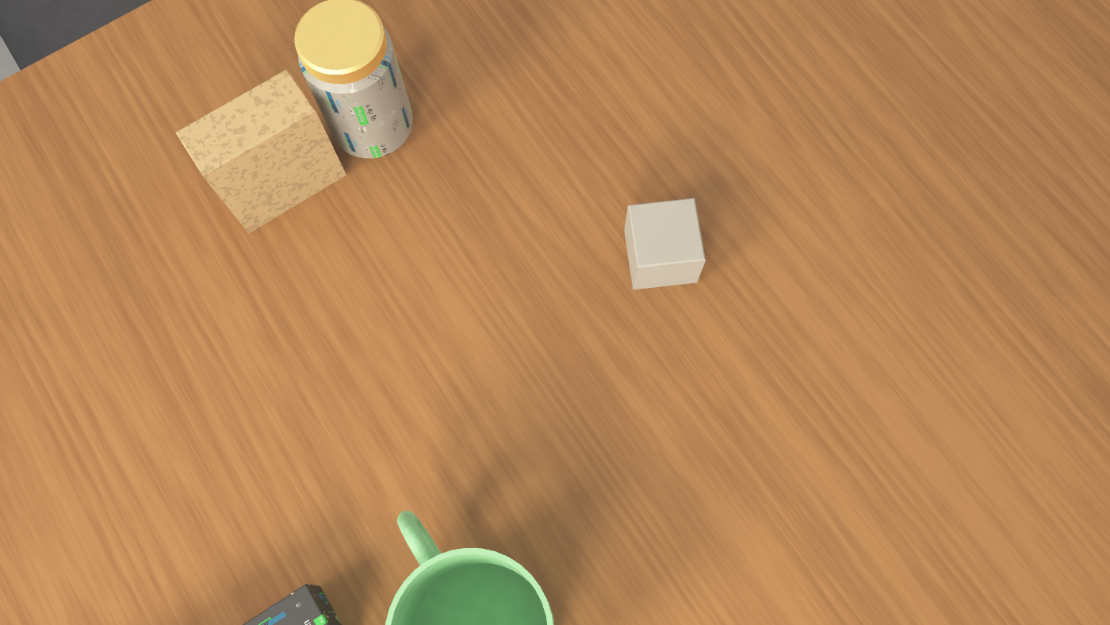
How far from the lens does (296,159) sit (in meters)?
0.636

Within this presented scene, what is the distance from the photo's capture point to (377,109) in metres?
0.633

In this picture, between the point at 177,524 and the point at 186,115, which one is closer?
the point at 177,524

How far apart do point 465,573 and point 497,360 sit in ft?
0.459

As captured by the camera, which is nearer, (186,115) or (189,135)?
(189,135)

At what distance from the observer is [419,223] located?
0.679 m

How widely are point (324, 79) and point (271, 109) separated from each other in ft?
0.130

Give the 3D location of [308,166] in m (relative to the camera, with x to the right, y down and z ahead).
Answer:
(-0.167, -0.099, 0.651)

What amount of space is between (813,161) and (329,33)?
1.132 feet

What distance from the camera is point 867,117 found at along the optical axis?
2.302 ft

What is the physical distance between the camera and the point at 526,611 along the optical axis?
1.946 feet

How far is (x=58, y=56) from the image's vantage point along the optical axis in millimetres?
724

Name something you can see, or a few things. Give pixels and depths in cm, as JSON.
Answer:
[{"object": "box", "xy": [263, 151], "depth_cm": 60.7}, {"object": "block", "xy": [664, 243], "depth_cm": 62.4}]

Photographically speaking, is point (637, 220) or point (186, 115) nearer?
point (637, 220)

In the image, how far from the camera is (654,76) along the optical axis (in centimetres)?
71.4

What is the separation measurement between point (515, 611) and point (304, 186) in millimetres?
319

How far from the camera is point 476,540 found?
0.611 m

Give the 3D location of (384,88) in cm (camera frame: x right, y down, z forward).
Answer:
(-11.0, -14.4, 62.0)
